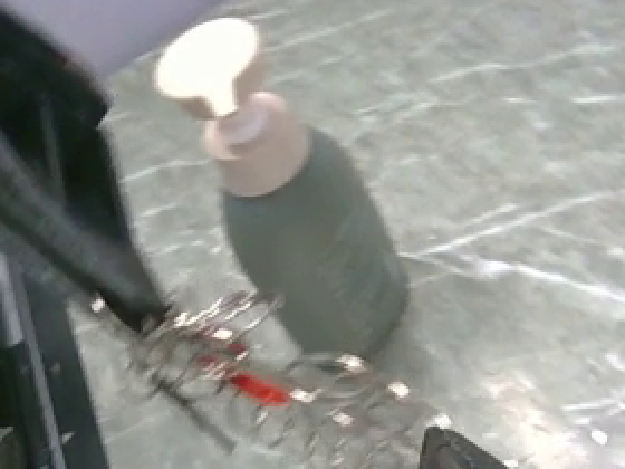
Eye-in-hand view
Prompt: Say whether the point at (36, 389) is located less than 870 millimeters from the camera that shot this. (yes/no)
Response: yes

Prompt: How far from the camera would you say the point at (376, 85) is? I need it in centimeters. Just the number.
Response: 65.1

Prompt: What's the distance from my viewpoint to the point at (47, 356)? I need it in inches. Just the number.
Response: 24.0

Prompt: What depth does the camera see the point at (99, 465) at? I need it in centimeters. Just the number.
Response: 53.5

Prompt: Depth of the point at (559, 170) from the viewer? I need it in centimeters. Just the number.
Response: 54.5

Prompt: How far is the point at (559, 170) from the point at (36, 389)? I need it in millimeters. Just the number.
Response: 372

